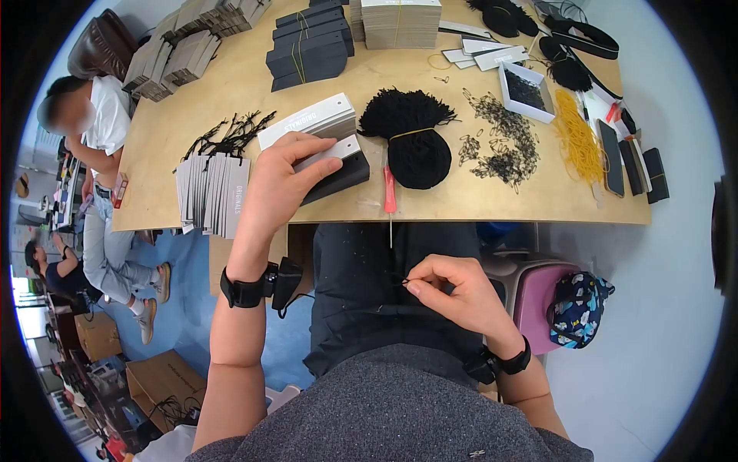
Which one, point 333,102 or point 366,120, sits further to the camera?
point 366,120

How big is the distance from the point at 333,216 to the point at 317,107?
0.147m

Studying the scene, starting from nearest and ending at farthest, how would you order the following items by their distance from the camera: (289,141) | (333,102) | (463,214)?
(289,141) → (333,102) → (463,214)

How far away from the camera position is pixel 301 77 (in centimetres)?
31.9

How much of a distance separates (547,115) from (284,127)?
1.357 ft

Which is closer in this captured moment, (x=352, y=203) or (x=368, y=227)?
(x=352, y=203)

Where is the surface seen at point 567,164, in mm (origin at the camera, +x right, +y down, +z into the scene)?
(341, -124, 288)

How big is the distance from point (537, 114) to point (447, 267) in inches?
12.14

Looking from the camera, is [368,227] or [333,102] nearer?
[333,102]

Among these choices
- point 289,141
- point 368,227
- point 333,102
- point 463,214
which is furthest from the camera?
point 368,227

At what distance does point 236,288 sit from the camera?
21.8cm

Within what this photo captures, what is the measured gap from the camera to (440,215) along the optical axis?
30.6 cm

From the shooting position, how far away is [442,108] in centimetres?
31.0

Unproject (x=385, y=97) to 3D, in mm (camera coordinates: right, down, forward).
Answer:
(22, -198, 296)

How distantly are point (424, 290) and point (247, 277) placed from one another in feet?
0.611

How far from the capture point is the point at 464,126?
1.019ft

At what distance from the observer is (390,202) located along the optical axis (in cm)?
30.6

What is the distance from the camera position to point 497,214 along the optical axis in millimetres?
298

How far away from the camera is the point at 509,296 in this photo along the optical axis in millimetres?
585

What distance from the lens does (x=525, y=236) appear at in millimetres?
948

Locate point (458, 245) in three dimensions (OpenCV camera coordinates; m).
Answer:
(0.164, 0.017, 0.418)

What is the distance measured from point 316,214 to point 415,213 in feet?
0.443

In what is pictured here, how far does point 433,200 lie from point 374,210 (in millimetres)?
80
